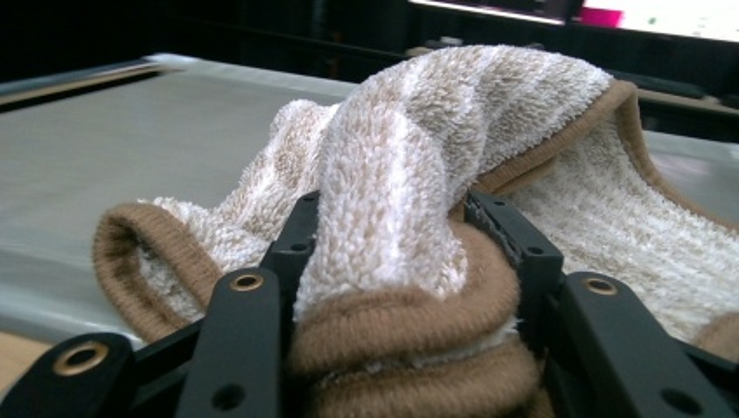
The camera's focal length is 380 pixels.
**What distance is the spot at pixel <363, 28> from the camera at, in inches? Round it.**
It's roughly 67in from the lens.

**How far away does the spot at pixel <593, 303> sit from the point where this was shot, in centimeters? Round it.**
Roughly 7cm.

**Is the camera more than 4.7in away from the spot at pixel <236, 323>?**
Nope.

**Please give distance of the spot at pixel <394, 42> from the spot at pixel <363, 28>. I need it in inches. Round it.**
Looks like 9in.

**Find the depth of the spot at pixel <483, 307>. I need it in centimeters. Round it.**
The camera is 7cm from the spot at pixel <483, 307>.

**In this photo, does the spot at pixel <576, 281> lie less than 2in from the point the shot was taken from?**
Nope.

